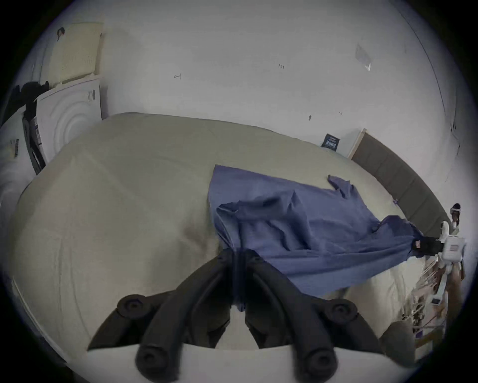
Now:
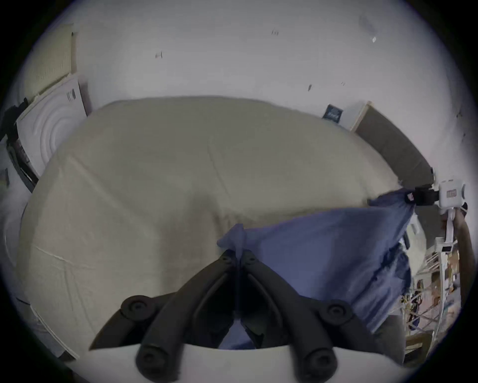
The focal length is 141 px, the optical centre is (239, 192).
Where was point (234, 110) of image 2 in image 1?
[243, 134]
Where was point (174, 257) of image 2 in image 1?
[192, 247]
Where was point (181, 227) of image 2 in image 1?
[200, 221]
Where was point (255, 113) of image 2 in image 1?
[261, 139]
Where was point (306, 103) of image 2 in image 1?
[306, 132]
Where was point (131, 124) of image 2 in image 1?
[150, 133]
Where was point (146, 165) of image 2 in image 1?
[167, 168]
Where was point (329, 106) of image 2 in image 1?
[327, 135]
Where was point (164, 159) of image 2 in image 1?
[184, 166]
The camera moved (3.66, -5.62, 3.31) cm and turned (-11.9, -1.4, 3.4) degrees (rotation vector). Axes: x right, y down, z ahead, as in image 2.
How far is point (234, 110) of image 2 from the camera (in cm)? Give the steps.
Match in image 1: (243, 134)
Lens distortion: too large to triangulate
Depth by eye ~ 59.0 cm
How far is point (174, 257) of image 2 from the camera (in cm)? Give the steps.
Match in image 1: (192, 247)
Lens distortion: too large to triangulate
Depth by eye ~ 19.6 cm
